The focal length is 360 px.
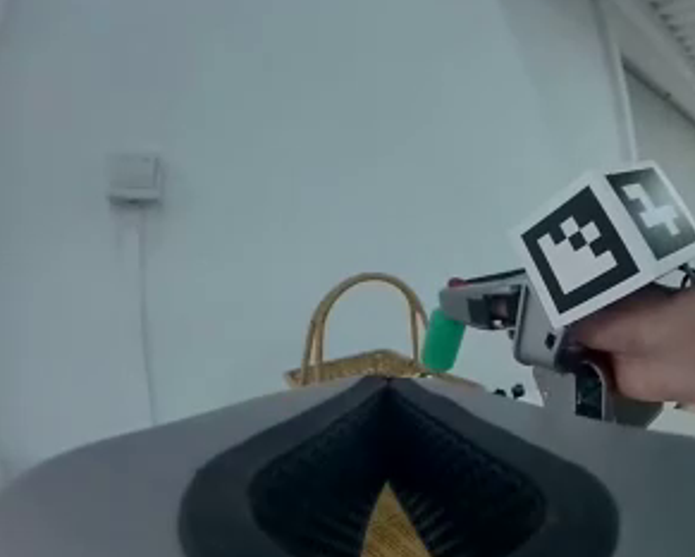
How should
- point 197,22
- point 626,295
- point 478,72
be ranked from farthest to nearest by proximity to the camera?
point 478,72, point 197,22, point 626,295

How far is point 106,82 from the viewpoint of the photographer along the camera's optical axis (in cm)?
50.8

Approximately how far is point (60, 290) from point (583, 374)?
0.69m

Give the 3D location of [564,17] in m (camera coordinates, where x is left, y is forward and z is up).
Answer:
(-0.956, 1.147, 1.118)

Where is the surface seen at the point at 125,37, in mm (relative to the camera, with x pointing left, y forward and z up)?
(413, 506, 408)

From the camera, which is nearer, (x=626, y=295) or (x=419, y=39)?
(x=626, y=295)

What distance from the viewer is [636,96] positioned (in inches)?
77.36

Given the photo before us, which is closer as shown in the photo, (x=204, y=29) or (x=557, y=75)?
(x=204, y=29)

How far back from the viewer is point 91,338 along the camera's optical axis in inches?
21.77

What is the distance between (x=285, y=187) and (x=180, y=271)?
0.808ft

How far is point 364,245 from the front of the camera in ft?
2.53

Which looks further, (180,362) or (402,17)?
(402,17)

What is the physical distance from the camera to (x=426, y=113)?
2.687 ft

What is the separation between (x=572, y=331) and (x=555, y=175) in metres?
1.16

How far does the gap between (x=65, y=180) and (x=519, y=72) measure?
1266 millimetres

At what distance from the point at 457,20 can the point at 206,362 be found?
1083 mm

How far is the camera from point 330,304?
38.6cm

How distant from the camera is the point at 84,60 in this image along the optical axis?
0.48m

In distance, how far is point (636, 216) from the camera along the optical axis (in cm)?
14.7

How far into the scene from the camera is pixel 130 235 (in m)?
0.57

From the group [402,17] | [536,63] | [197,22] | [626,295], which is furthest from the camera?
[536,63]

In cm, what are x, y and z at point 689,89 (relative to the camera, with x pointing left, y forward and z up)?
(-333.1, 228.7, 168.5)

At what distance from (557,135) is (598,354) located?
1239mm
